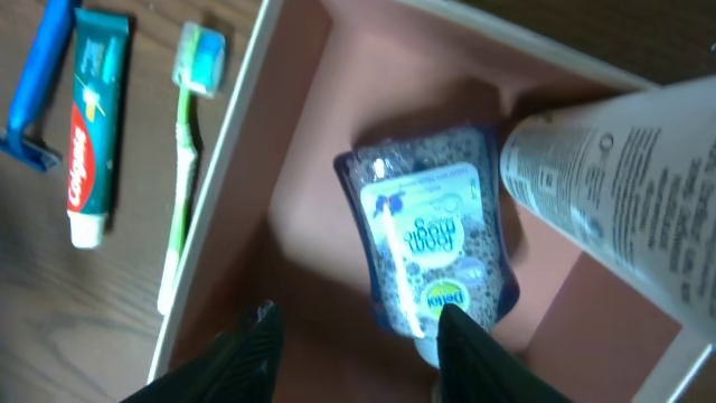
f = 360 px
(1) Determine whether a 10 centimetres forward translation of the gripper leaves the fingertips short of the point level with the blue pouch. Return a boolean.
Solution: false
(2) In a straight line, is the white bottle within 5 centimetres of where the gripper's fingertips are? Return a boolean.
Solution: false
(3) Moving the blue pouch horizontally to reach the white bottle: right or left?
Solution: right
